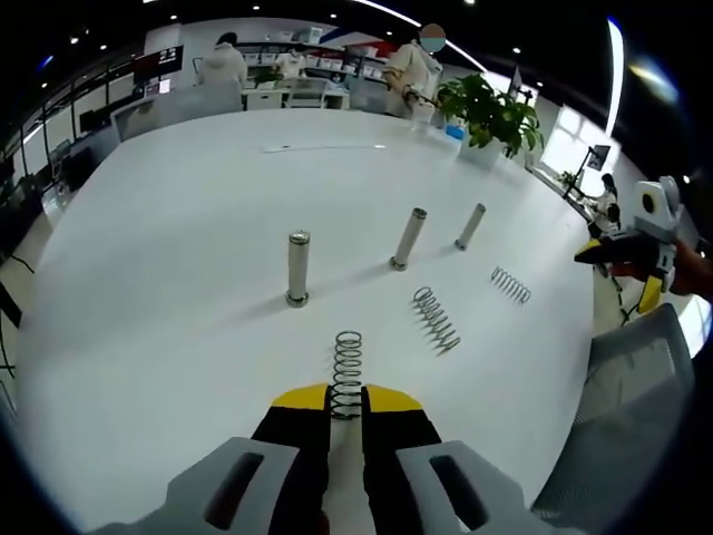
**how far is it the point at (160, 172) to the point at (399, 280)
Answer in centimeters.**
42 centimeters.

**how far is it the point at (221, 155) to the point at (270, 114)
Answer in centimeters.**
50 centimeters.

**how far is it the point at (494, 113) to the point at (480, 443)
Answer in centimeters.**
82 centimeters.

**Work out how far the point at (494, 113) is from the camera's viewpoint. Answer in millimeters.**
494 millimeters.

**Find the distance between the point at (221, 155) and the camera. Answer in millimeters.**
338 millimeters.

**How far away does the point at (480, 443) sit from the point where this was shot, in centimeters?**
11 centimeters.

